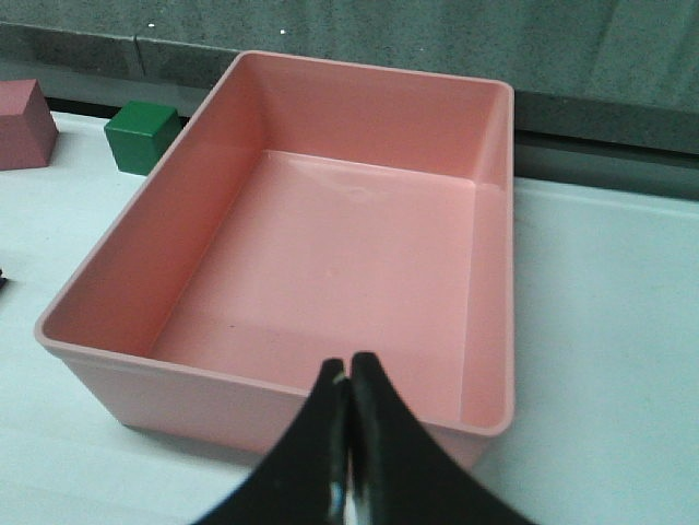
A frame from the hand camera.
If a person described the green cube seen at column 144, row 128 as being to the left of the pink cube seen at column 27, row 128 here, did they make an error?
(A) no
(B) yes
Answer:
B
Which has fewer pixel columns between it and the image's right edge: the pink cube seen at column 27, row 128 or the green cube seen at column 144, row 128?
(A) the green cube
(B) the pink cube
Answer:
A
